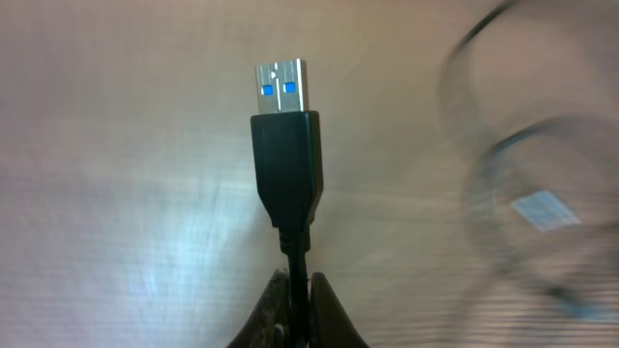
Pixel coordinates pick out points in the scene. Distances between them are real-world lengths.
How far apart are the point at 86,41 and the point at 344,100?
0.502 ft

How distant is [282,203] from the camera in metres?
0.082

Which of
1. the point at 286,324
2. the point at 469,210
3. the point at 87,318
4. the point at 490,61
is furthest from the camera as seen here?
the point at 490,61

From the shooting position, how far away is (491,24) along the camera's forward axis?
0.726ft

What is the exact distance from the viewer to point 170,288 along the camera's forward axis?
0.535 ft

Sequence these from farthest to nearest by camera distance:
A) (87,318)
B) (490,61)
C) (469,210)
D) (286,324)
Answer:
(490,61) → (469,210) → (87,318) → (286,324)

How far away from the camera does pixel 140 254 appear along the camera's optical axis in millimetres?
163

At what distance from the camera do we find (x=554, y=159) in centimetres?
21.1

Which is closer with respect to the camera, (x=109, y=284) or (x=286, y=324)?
(x=286, y=324)

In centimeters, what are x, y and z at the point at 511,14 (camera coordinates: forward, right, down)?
(22.5, 14.8, -11.4)

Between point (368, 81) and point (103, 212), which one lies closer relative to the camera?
point (103, 212)

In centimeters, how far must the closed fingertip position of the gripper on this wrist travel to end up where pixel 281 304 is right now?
2.6

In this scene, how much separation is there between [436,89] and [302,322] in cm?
18.2

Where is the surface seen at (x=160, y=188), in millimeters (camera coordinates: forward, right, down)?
(170, -80, 8)

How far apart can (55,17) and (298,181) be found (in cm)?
19.3

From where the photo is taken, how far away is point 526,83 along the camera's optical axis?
0.217 meters

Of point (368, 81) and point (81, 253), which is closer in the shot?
point (81, 253)

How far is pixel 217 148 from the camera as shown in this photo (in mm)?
178

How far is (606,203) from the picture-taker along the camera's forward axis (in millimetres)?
211

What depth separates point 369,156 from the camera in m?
0.192

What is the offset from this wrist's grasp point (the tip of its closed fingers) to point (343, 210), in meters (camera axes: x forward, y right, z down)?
(0.089, 0.022, -0.013)

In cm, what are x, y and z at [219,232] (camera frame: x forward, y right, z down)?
(17.1, -4.8, 3.3)

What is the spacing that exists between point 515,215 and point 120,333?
23.8 cm

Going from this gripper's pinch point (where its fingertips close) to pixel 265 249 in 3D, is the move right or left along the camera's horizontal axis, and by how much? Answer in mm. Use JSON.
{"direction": "left", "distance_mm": 23}

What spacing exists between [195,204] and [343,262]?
0.291 feet

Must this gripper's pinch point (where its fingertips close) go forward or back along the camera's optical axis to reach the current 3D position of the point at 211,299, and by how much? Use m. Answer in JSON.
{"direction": "forward", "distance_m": 0.070}

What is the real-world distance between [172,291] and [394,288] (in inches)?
4.80
